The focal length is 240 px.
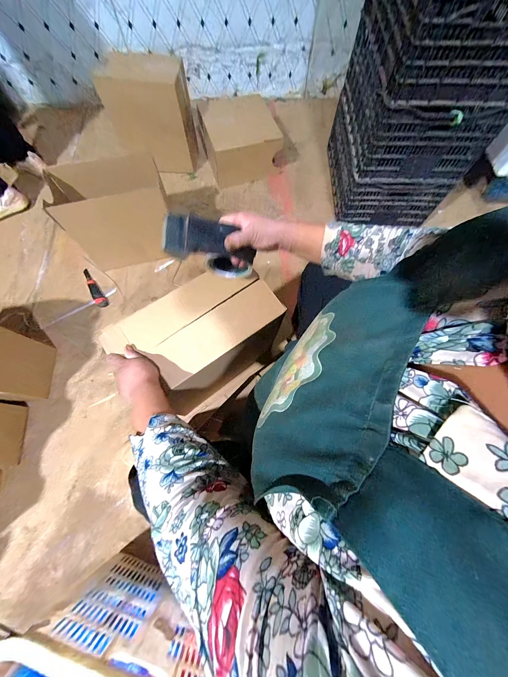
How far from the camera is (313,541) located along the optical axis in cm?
13.5

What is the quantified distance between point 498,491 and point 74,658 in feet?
2.017

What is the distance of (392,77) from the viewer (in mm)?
636

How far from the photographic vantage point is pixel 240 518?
0.199 meters

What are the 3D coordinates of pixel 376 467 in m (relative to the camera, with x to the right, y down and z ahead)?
(0.068, 0.071, 0.133)

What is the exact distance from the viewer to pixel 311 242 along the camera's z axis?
1.319 feet

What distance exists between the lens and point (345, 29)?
1.269 m

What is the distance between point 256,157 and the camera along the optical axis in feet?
3.729

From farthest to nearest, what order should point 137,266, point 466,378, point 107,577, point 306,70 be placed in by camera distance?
point 306,70, point 137,266, point 107,577, point 466,378

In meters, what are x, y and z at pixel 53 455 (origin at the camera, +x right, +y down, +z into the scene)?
(-0.638, 0.370, 0.761)

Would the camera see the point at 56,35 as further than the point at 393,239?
Yes

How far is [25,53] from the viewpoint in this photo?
1250 millimetres

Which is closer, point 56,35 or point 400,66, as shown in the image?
point 400,66

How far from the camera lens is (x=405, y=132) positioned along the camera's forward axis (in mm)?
753

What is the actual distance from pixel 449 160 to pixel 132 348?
1162 mm

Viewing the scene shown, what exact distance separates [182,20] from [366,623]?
2.068m

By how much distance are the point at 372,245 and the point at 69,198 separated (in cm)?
108.5

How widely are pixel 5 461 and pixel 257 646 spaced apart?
1.001 meters

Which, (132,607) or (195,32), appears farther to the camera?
(195,32)

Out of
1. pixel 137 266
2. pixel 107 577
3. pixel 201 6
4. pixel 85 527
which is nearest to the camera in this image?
pixel 107 577

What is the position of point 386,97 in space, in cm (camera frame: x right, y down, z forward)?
(37.6, -68.3, 68.0)

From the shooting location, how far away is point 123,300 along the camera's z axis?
983 millimetres

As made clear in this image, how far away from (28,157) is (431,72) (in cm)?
163.2
